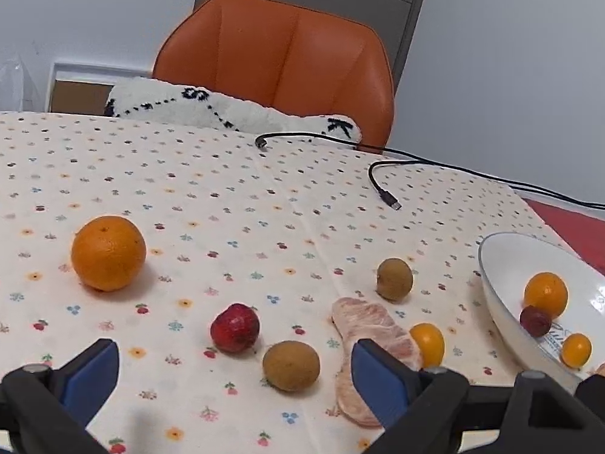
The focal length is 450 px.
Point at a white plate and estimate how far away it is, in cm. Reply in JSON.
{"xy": [601, 311], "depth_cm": 30.8}
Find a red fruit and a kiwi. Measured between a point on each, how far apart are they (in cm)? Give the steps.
Red fruit: pixel (234, 330), depth ≈ 21.9 cm
Kiwi: pixel (291, 365), depth ≈ 20.5 cm
Difference across the image ≈ 3.0 cm
Depth difference = 21.9 − 20.5 = 1.4 cm
Distance = √(difference across the image² + depth difference²) = √(3.0² + 1.4²) = 3.3 cm
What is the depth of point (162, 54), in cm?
82.2
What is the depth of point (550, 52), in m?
0.95
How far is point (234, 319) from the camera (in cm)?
22.1
